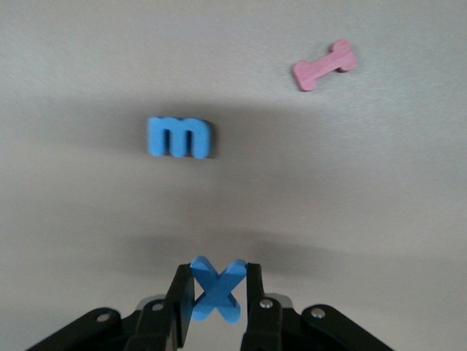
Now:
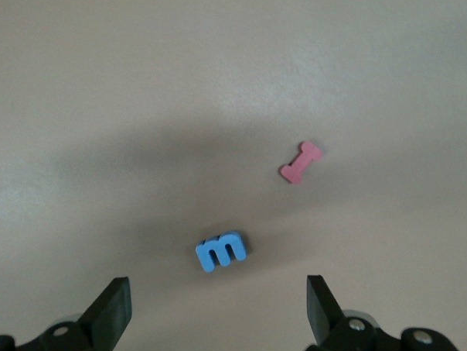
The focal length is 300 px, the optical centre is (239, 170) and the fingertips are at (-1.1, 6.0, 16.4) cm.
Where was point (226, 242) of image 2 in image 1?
[188, 128]
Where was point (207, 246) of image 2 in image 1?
[164, 123]
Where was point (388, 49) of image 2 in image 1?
out of view
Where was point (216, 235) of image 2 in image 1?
[179, 117]
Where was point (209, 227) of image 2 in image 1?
[177, 102]
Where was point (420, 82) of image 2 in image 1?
out of view
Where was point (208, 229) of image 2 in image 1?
[174, 105]
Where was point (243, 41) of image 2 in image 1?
out of view
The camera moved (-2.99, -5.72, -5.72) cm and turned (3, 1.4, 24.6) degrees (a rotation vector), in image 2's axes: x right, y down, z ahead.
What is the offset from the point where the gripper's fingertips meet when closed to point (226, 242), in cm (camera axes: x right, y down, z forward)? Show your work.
Match in image 1: (188, 128)
Lens distortion: small
Corrected for the turn = (188, 128) rotated by (-3, -1.4, -24.6) degrees = (171, 170)
Shift in y = 170 - 242 = -72 px
Pixels from centre = 170 - 170 = 0 px
Depth = (focal length × move down - pixels from centre × move ahead) / shift = (300 × (-5.72) - 0 × (-5.72)) / (-72) = (-1716 - 0) / (-72) = -1716 / (-72) = 23.8 cm
Right of the camera = (x - centre x) × depth / focal length = (226 - 239) × 23.8 / 300 = -1.0 cm
Down from the camera = (y - centre y) × depth / focal length = (242 - 170) × 23.8 / 300 = 5.7 cm
From the fingertips = (right, down, depth) - fingertips = (-1.0, 5.7, 23.8) - (-1.1, 6.0, 16.4) = (0.1, -0.3, 7.4) cm
Between the fingers? no
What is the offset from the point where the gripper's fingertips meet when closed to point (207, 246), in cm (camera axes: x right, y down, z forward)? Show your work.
Match in image 1: (164, 123)
Lens distortion: small
Corrected for the turn = (164, 123) rotated by (-3, -1.4, -24.6) degrees = (147, 175)
Shift in y = 175 - 246 = -71 px
Pixels from centre = 175 - 170 = 5 px
Depth = (focal length × move down - pixels from centre × move ahead) / shift = (300 × (-5.72) - 5 × (-5.72)) / (-71) = (-1716 - (-28.6)) / (-71) = -1687.4 / (-71) = 23.8 cm
Right of the camera = (x - centre x) × depth / focal length = (207 - 239) × 23.8 / 300 = -2.5 cm
Down from the camera = (y - centre y) × depth / focal length = (246 - 170) × 23.8 / 300 = 6.0 cm
From the fingertips = (right, down, depth) - fingertips = (-2.5, 6.0, 23.8) - (-1.1, 6.0, 16.4) = (-1.4, 0.0, 7.4) cm
Between the fingers? no
